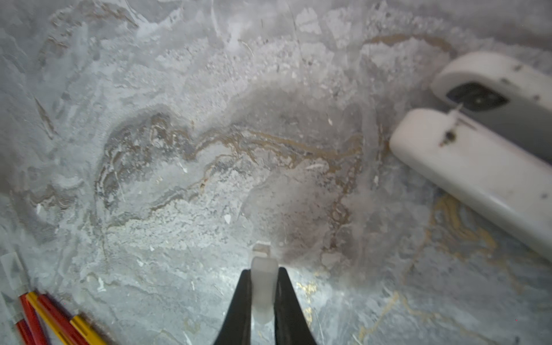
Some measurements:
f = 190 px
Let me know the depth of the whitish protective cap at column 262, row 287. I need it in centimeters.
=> 8.0
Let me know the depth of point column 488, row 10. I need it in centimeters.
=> 8.5
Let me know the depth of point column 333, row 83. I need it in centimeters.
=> 10.8
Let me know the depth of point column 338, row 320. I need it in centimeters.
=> 11.1
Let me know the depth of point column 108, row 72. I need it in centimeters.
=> 17.0
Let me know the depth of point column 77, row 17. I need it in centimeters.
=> 18.2
